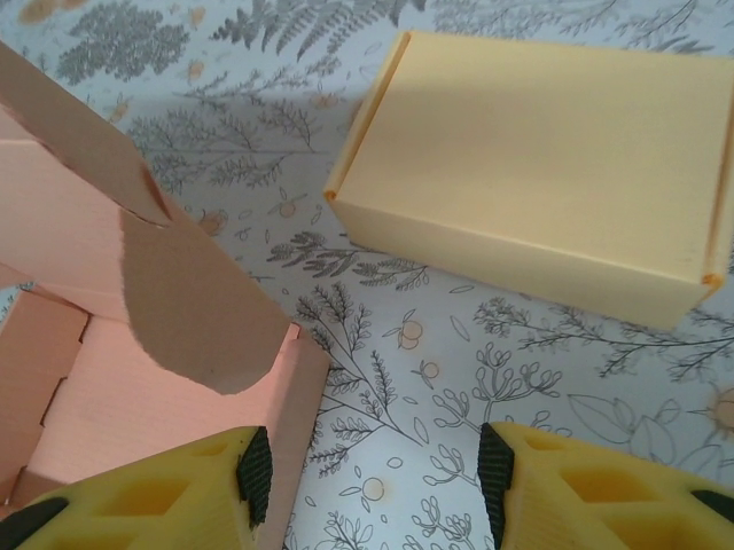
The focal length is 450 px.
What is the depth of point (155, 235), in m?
0.099
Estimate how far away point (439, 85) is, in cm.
20.6
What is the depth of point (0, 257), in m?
0.187
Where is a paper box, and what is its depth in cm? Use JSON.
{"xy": [556, 172], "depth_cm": 17.4}
